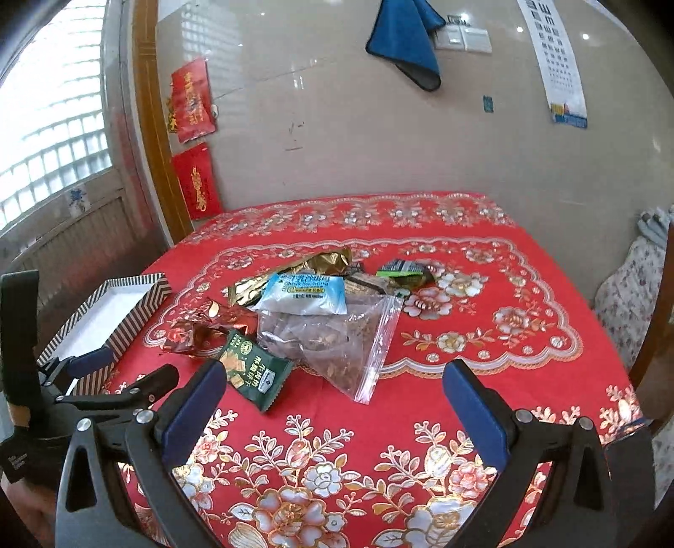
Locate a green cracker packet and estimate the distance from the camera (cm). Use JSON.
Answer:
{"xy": [252, 373], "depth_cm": 21.7}

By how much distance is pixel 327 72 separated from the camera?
1.709ft

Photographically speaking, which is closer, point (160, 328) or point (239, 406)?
point (239, 406)

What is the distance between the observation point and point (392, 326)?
8.73 inches

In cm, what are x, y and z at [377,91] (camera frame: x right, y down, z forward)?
(11.3, -50.4, 53.2)

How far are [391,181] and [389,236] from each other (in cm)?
30.1

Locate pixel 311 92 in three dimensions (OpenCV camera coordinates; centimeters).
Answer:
(-6.2, -52.0, 56.0)

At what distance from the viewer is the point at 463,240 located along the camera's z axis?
0.40 metres

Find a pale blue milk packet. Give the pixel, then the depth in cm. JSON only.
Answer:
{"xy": [306, 295], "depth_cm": 22.3}

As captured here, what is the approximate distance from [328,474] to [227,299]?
274mm

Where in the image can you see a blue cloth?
(409, 43)

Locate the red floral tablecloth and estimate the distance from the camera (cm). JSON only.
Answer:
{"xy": [485, 328], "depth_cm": 23.8}

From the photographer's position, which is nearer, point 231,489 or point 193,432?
point 193,432

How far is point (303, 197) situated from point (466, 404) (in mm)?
738

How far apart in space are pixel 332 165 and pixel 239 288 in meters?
0.49

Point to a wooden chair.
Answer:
[656,338]

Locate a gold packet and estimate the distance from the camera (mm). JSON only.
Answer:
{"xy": [328, 263], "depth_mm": 333}

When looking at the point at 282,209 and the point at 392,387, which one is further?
the point at 282,209

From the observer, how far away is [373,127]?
59.4 cm

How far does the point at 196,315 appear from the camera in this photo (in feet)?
1.07

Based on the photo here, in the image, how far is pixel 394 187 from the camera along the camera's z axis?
676mm

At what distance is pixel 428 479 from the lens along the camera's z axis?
0.434ft

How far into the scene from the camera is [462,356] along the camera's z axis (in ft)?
0.71
